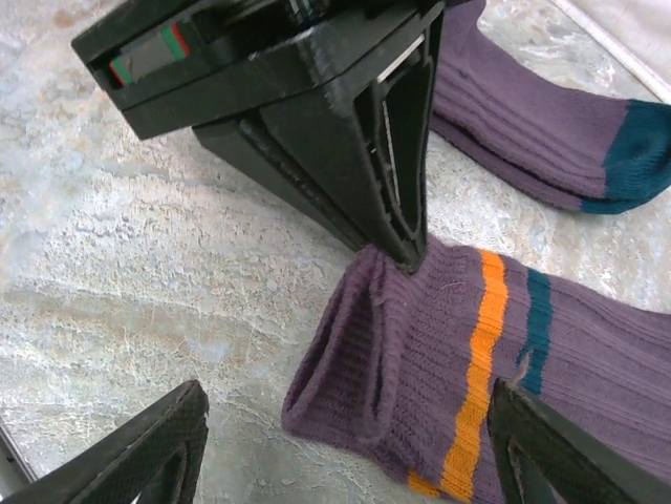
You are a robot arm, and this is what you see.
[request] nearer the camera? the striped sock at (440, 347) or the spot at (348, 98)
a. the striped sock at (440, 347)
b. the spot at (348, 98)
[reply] b
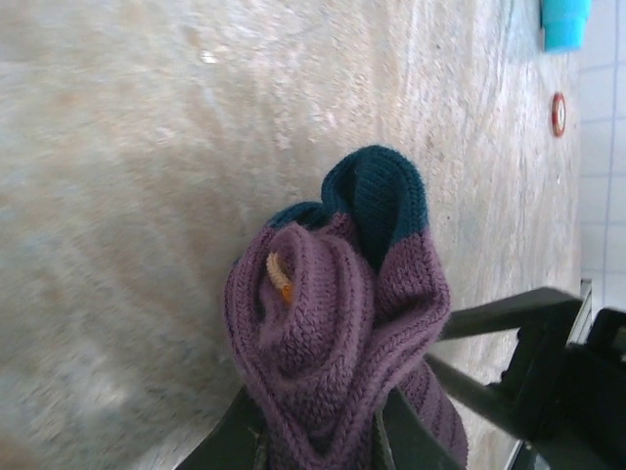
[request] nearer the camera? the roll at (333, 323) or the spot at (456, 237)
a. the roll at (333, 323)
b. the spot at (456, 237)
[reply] a
